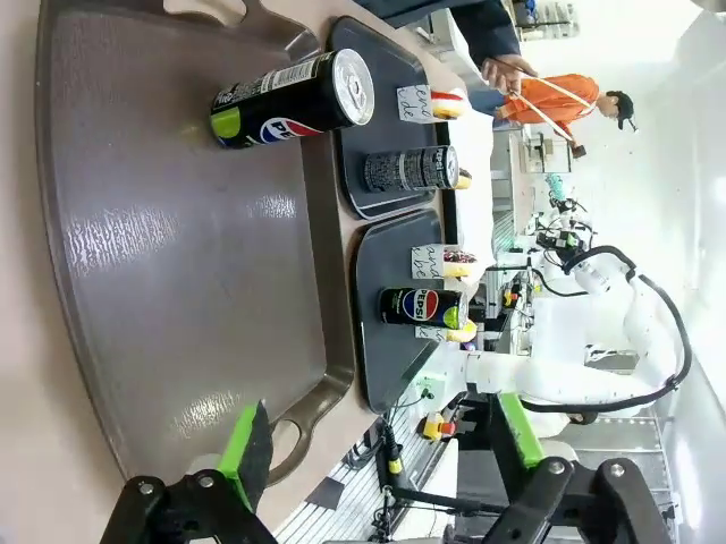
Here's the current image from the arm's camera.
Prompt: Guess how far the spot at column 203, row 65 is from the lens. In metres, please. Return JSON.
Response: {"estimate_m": 0.262}

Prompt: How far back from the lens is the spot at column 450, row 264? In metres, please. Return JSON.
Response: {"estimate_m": 0.674}

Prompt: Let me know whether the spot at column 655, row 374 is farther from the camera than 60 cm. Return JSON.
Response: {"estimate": true}

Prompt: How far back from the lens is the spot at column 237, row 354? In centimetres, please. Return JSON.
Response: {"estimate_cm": 32.0}

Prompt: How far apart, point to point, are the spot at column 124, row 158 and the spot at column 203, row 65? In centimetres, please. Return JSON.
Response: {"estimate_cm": 10.4}

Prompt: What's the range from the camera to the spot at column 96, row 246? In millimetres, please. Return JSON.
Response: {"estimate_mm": 206}

